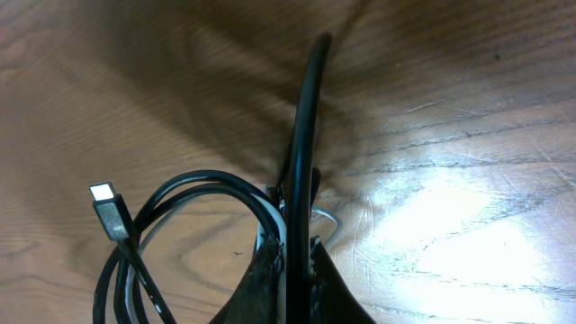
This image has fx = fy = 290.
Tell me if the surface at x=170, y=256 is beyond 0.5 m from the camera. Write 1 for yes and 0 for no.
0
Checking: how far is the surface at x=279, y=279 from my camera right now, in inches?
3.2 in or so.
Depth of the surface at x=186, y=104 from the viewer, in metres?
Looks like 0.195 m.
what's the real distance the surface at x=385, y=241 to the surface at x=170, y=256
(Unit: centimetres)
roughly 19.1 cm
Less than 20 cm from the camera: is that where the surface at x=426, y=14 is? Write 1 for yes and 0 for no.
1
